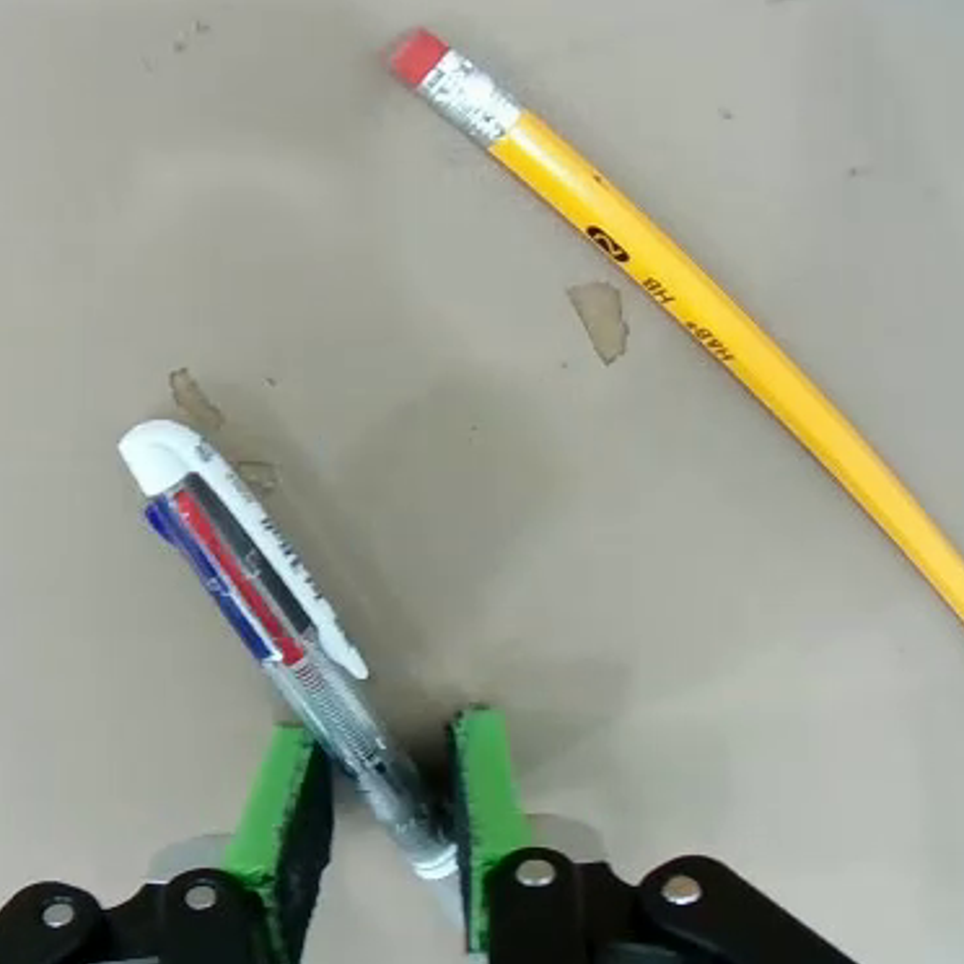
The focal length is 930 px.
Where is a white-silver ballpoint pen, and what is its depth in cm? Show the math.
Pixel: (268, 592)
Endpoints: (265, 672), (335, 619)
Apparent span = √((335 − 265)² + (672 − 619)²) = 88 px
Actual span ≈ 1.3 cm
Depth = focal length × actual span ÷ apparent span = 930 × 1.3 ÷ 88 = 13.7 cm
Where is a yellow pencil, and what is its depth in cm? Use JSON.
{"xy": [721, 345], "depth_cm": 12.3}
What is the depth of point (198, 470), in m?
0.128
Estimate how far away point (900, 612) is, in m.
0.155
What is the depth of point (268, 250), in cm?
11.9
